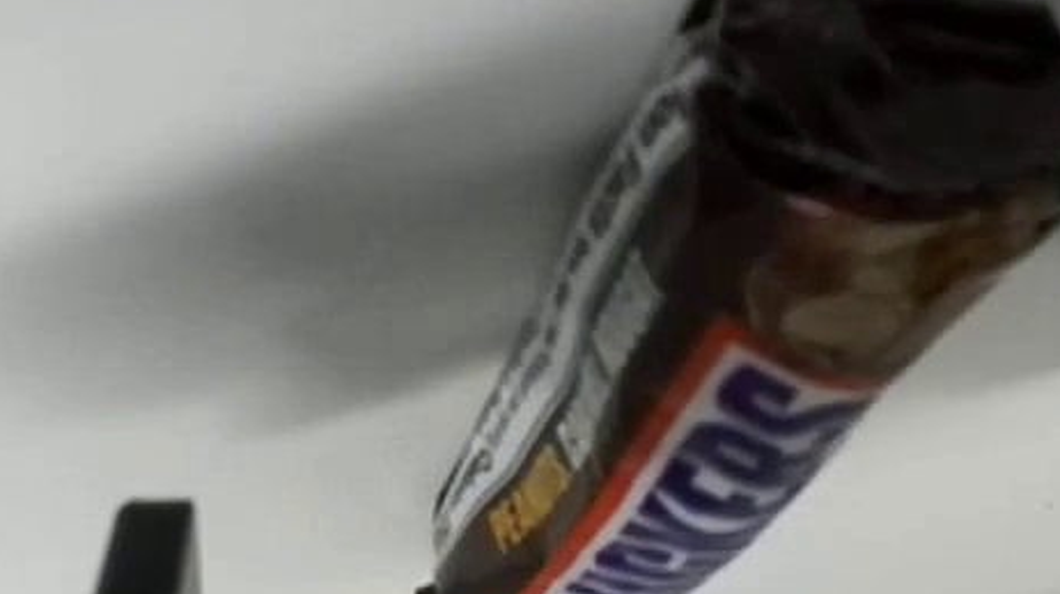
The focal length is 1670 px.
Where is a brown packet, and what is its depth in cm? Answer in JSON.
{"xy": [758, 317], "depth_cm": 13.6}
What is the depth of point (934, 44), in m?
0.130
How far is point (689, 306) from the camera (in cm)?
13.9
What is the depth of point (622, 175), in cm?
14.2
